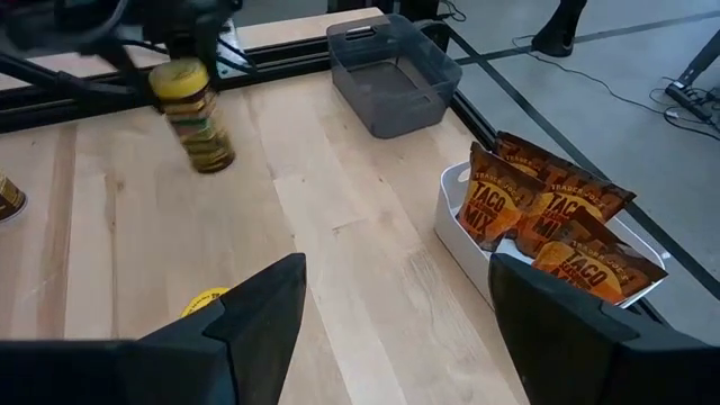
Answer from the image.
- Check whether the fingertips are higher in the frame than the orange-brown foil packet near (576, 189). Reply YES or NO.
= NO
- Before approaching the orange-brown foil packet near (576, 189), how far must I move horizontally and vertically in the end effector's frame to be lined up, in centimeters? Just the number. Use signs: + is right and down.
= (19.3, 5.2)
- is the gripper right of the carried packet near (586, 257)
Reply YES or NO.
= NO
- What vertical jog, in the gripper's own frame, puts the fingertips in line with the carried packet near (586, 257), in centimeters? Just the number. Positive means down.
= 9.9
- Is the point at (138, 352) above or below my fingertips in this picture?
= below
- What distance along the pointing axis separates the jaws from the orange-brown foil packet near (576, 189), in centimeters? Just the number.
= 23.0
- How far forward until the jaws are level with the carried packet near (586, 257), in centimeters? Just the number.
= 18.4
